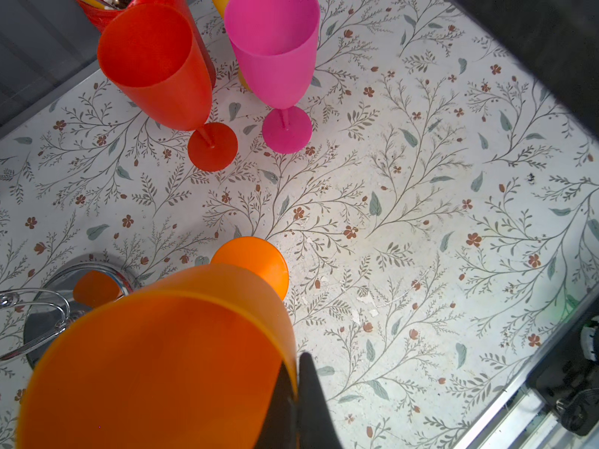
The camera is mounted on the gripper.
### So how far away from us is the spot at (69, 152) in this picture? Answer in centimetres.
38.0 cm

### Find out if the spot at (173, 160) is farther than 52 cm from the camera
no

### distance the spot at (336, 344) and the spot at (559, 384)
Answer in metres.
0.260 m

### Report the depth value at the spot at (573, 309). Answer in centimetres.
32.1 cm

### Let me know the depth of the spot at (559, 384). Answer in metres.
0.297 m

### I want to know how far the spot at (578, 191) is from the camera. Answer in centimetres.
35.0 cm

